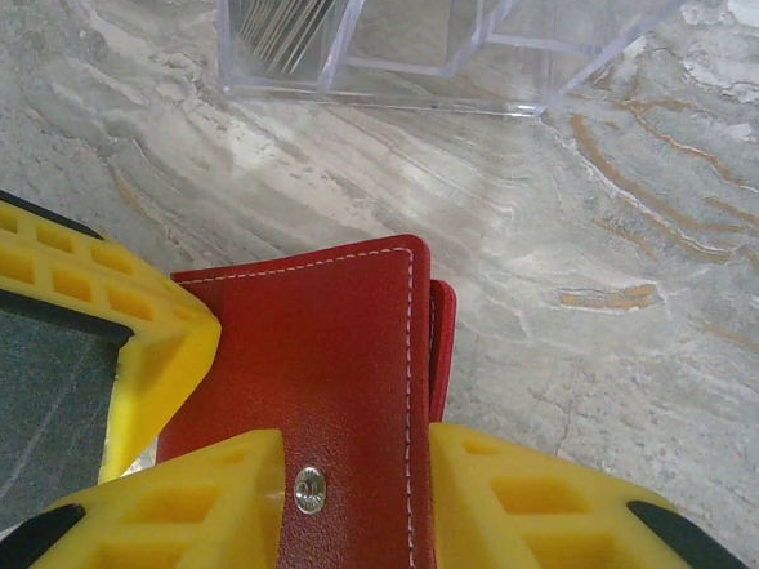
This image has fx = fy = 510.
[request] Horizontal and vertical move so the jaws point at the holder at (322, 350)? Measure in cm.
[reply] Left by 0.7cm and up by 0.4cm
